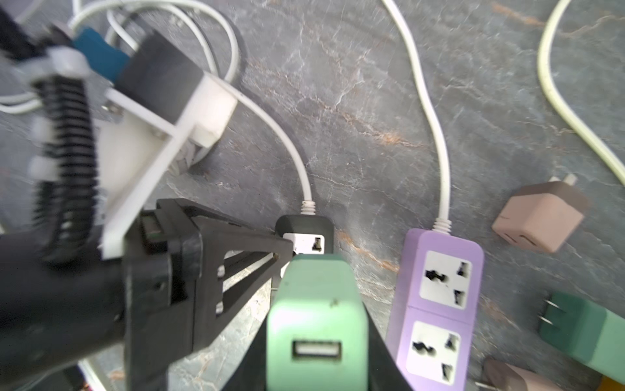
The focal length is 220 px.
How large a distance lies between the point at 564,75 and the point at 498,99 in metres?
0.066

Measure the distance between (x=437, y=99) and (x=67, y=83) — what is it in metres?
0.252

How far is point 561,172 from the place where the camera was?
7.80 inches

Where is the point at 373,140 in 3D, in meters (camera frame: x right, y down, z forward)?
(0.057, -0.044, 0.216)

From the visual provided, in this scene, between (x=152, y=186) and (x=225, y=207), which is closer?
(x=152, y=186)

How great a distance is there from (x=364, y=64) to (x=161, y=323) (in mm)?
247

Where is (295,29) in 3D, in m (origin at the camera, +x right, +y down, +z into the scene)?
(-0.021, -0.162, 0.239)

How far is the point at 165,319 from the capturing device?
0.299ft

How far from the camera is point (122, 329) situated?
9.7 centimetres

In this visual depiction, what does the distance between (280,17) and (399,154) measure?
0.192m

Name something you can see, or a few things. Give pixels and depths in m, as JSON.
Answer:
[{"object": "purple strip", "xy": [440, 297], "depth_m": 0.165}, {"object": "plug", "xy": [313, 305], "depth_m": 0.055}]

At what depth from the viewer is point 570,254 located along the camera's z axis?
189mm

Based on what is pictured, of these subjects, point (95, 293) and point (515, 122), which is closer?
point (95, 293)

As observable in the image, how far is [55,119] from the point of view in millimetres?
70

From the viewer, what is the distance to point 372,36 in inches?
9.07

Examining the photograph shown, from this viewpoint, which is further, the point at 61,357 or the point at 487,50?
the point at 487,50

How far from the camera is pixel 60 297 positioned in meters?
0.082

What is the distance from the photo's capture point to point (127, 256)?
83mm
